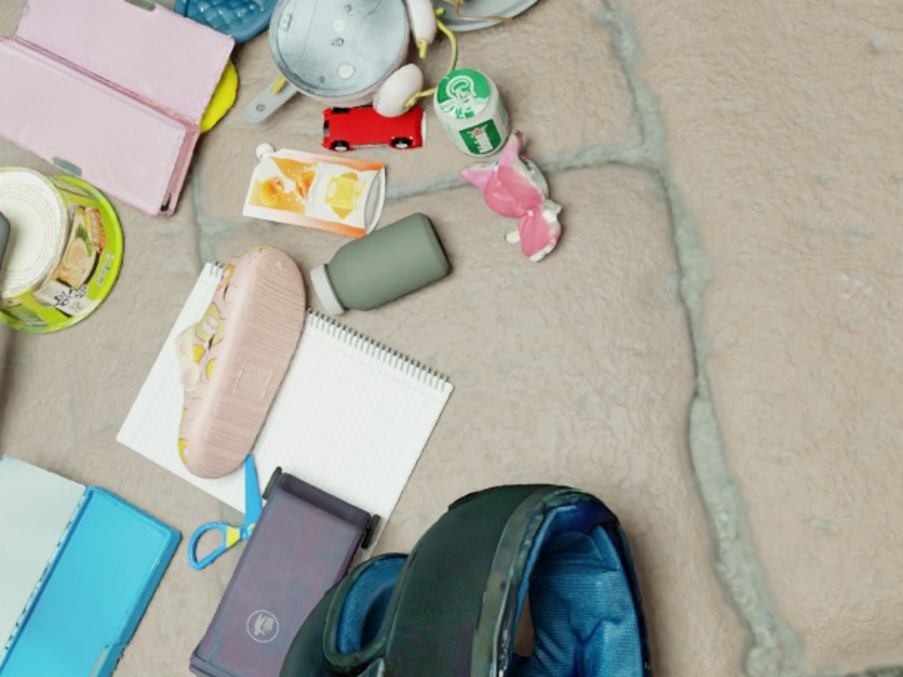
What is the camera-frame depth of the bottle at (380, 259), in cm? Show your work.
Edge pixels: (315, 298), (441, 240)
Actual size across the line of sight ≈ 11.6 cm
Size in the image = √((441 - 315)² + (298 - 240)²) = 139 px
Focal length ≈ 1360 px
Depth = focal length · actual size / size in the image = 1360 · 11.6 / 139 = 113.5 cm
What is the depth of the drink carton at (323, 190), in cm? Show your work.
Edge pixels: (250, 177), (384, 204)
Actual size across the line of sight ≈ 11.9 cm
Size in the image = √((384 - 250)² + (204 - 177)²) = 137 px
Depth = focal length · actual size / size in the image = 1360 · 11.9 / 137 = 118.1 cm
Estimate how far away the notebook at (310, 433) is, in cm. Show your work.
Edge pixels: (159, 354), (410, 479)
Actual size across the line of sight ≈ 23.7 cm
Size in the image = √((410 - 159)² + (479 - 354)²) = 280 px
Depth = focal length · actual size / size in the image = 1360 · 23.7 / 280 = 115.1 cm
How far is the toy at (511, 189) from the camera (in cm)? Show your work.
Edge pixels: (472, 167), (540, 261)
Actual size across the line of sight ≈ 9.6 cm
Size in the image = √((540 - 472)² + (261 - 167)²) = 116 px
Depth = focal length · actual size / size in the image = 1360 · 9.6 / 116 = 112.6 cm
